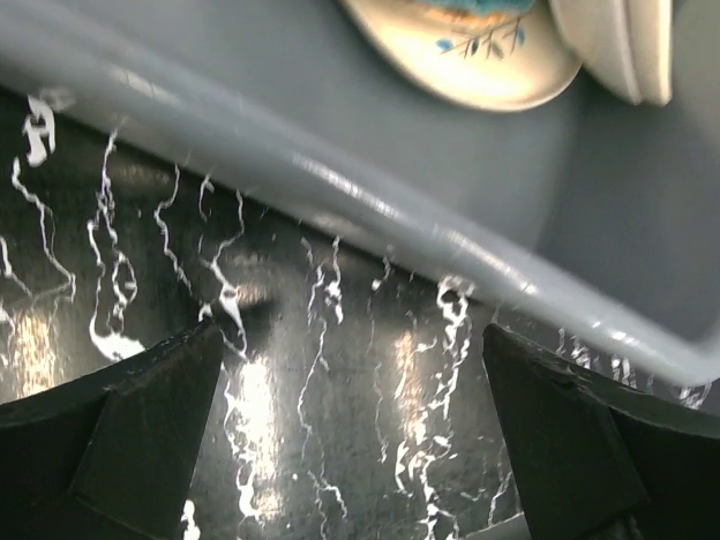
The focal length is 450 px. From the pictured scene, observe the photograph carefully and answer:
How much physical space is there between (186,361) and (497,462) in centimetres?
30.4

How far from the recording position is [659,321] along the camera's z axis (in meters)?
0.243

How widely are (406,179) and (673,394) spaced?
0.361 metres

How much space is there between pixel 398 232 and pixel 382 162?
16.0 cm

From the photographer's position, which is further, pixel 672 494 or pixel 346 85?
pixel 346 85

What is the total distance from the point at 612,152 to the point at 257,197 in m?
0.239

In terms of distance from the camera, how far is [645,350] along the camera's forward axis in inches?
7.80

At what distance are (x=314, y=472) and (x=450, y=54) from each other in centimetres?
27.8

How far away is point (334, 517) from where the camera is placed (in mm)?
289

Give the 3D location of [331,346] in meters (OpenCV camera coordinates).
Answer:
(-0.018, 0.050, 0.292)

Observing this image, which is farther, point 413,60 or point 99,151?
point 413,60

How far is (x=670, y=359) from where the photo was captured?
0.204 m

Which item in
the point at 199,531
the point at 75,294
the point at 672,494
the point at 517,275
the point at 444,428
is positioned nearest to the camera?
the point at 672,494

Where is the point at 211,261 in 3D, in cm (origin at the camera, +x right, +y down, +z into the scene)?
(-8.6, -0.5, 26.2)

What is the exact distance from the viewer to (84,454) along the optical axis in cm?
7.2

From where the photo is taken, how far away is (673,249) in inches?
9.76

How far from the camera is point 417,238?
16.0cm

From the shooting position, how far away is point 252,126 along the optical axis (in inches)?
5.57

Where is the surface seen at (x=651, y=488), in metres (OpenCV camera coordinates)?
(0.043, 0.033, 0.066)

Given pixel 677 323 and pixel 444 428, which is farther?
pixel 444 428

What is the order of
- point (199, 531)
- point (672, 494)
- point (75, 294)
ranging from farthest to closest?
point (199, 531) > point (75, 294) > point (672, 494)

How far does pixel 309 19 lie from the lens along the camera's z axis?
292 mm

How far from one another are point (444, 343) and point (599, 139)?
0.183 meters
